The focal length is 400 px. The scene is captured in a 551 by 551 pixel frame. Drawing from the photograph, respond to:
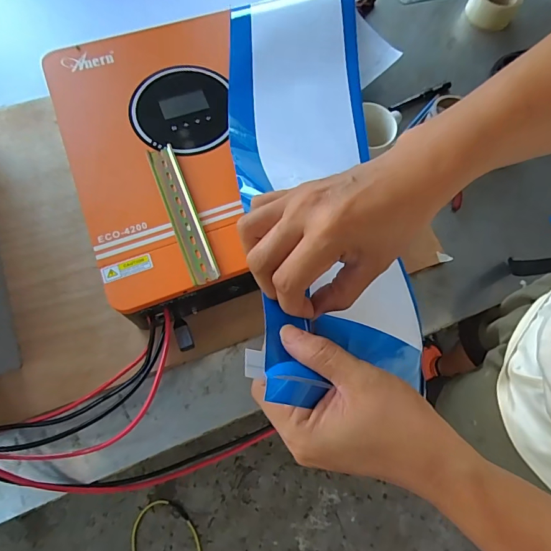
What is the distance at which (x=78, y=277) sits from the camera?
1.961 ft

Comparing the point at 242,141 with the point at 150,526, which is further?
the point at 150,526

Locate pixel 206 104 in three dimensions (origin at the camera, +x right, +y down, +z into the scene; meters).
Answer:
(-0.098, -0.245, 0.571)

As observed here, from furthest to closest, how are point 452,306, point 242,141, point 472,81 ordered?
point 472,81 > point 452,306 > point 242,141

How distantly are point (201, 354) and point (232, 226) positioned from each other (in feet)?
0.652

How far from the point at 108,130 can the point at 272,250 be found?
0.427m

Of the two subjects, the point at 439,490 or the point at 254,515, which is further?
the point at 254,515

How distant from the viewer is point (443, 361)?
119.7 centimetres

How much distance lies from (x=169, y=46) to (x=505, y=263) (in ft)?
2.103

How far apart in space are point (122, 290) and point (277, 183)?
22.7 cm

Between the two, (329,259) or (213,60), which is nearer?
(329,259)

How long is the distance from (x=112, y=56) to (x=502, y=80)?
1.769 feet

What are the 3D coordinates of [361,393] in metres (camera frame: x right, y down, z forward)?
(0.053, 0.073, 0.246)

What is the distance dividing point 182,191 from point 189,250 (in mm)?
84

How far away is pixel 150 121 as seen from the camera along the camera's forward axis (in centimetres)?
55.0

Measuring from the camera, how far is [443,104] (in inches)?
27.71

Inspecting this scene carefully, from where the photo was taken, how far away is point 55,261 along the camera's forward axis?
0.602m

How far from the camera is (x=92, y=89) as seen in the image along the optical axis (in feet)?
1.887

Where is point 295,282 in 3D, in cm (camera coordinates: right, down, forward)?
(1.3, 0.4, 25.3)

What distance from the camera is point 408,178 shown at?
0.258 m

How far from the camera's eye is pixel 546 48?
0.898 feet

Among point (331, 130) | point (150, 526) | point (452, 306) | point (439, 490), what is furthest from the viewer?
point (150, 526)

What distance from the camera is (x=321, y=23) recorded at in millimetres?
638
